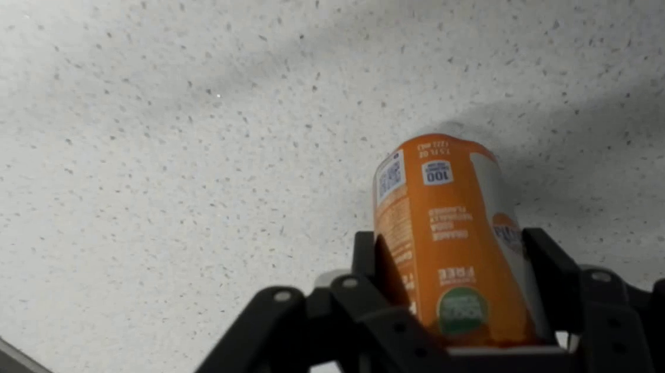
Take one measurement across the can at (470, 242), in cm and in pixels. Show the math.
True span ≈ 5.1 cm
Edge pixels: (383, 267), (520, 228)
Span in the image = √((520 − 383)² + (267 − 228)²) = 142 px
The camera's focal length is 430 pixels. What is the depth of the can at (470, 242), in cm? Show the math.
Depth = focal length × true span ÷ span in the image = 430 × 5.1 ÷ 142 = 15.4 cm
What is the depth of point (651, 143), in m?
0.20
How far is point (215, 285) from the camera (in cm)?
28.8
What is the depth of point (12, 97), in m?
0.21
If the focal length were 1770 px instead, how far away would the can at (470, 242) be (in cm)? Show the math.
Depth = focal length × true span ÷ span in the image = 1770 × 5.1 ÷ 142 = 63.6 cm
